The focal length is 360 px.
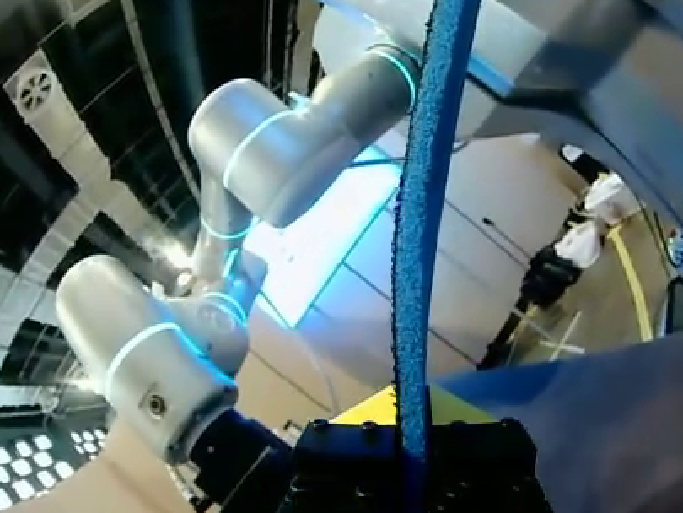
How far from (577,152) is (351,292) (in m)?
1.764

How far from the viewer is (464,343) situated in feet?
7.309

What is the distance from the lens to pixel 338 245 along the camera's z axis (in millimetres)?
1747

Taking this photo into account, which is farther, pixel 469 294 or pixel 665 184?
pixel 469 294

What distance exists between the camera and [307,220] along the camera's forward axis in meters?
1.748

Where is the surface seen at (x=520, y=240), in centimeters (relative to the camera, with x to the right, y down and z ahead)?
(128.7, -11.5, 235.2)

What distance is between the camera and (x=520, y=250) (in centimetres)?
234.0

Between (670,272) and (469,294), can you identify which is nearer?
(670,272)

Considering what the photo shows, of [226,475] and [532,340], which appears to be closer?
[226,475]

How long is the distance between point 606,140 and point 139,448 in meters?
3.064

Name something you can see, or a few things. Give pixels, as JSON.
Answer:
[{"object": "insole", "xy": [434, 174]}]

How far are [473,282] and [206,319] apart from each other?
2193 mm

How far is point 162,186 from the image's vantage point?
5342mm

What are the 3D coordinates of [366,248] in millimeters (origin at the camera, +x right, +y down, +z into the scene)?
(162, -49, 2296)

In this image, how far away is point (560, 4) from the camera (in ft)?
0.767

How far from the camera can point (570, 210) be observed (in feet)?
7.854

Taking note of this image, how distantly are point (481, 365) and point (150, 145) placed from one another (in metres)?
5.276

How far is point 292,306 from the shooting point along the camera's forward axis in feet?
6.241
